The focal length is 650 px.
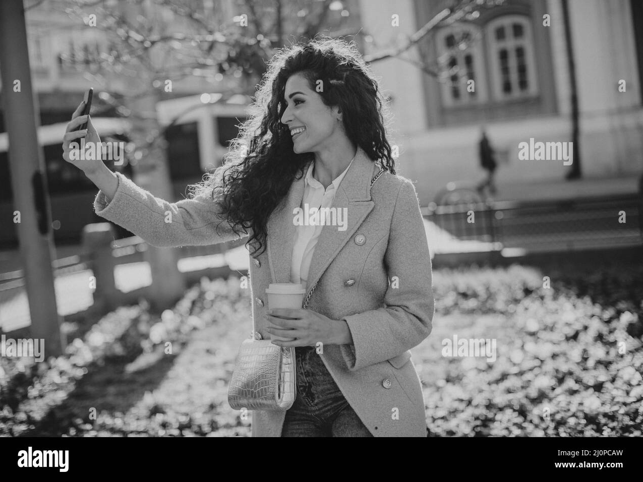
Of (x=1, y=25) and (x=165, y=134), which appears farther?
(x=165, y=134)

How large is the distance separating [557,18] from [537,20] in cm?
60

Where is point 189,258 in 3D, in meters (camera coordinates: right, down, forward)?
(-2.35, 0.32, 11.54)

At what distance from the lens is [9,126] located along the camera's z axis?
21.1 feet

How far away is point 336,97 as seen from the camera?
2.35 meters

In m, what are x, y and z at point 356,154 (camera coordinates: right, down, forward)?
(0.13, -0.32, 2.42)

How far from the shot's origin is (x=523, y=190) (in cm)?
1762

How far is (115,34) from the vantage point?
5.81 meters

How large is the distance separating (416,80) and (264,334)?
18.0 meters

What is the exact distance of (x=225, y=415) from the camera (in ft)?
15.5

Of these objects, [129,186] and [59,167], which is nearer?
[129,186]

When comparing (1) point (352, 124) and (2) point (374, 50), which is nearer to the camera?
(1) point (352, 124)

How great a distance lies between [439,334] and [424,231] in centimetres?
446

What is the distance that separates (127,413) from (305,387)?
10.2 ft

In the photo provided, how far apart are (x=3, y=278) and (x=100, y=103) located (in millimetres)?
2737

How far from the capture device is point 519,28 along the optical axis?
19.4 metres

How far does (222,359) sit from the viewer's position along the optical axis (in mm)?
6279

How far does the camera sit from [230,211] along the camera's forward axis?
241cm

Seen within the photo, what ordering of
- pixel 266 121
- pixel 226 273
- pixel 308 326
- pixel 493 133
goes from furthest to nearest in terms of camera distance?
pixel 493 133, pixel 226 273, pixel 266 121, pixel 308 326

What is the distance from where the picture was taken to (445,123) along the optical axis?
785 inches

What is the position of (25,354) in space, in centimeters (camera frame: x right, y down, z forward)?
(-273, 105, 600)

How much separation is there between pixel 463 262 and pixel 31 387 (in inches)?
251

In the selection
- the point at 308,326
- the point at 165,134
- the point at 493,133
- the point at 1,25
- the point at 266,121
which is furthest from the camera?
the point at 493,133
